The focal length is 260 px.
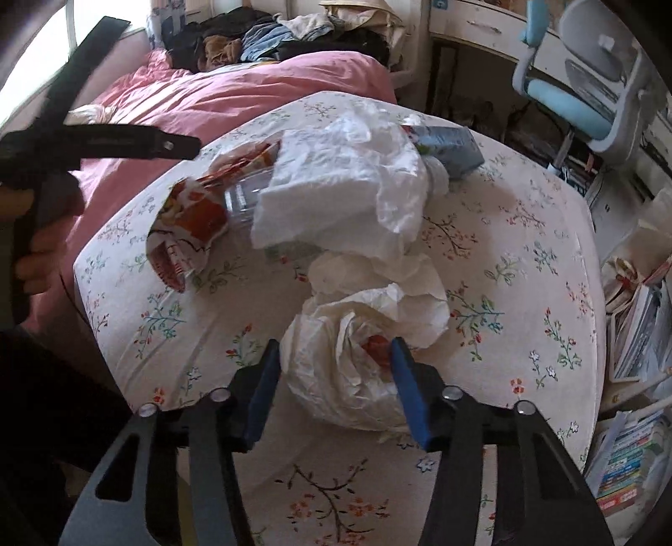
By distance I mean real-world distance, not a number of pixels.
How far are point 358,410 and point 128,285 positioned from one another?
196 mm

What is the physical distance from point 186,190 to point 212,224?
0.092 ft

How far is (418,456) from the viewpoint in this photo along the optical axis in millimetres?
104

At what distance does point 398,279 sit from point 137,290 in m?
0.19

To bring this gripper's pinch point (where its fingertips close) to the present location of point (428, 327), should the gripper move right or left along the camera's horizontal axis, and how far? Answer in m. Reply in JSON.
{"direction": "right", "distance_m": 0.047}

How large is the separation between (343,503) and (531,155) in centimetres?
136.3

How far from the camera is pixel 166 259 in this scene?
0.430ft

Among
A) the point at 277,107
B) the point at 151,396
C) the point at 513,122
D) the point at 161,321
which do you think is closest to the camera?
the point at 151,396

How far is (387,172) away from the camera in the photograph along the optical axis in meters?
0.14

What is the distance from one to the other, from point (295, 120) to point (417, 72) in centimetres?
79.7

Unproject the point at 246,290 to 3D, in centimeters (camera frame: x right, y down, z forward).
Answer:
(-5.8, 0.5, 16.2)

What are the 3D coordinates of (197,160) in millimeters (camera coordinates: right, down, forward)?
(-170, -150, 260)

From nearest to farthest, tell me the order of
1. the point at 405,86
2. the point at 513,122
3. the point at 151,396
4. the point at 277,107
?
the point at 151,396, the point at 277,107, the point at 405,86, the point at 513,122

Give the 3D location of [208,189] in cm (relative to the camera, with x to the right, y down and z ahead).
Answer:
(-7.5, -5.5, 13.3)

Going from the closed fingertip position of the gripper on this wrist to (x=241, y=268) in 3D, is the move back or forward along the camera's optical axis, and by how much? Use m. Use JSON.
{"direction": "forward", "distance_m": 0.043}

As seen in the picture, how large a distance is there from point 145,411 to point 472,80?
5.407 ft

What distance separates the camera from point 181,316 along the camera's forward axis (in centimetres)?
14.9

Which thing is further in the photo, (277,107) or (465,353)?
(277,107)

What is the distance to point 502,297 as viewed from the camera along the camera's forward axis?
6.10 inches

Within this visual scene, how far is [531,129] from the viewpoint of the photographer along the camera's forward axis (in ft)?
2.73

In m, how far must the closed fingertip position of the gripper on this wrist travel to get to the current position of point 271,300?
0.06

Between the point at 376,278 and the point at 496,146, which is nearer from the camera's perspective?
the point at 376,278

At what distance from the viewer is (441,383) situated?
80 mm

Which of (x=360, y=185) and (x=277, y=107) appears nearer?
(x=360, y=185)

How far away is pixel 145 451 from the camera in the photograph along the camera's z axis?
1.73 inches

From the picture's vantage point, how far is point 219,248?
182 millimetres

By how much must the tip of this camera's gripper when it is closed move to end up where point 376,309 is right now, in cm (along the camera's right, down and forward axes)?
(1.8, -2.4, -0.7)
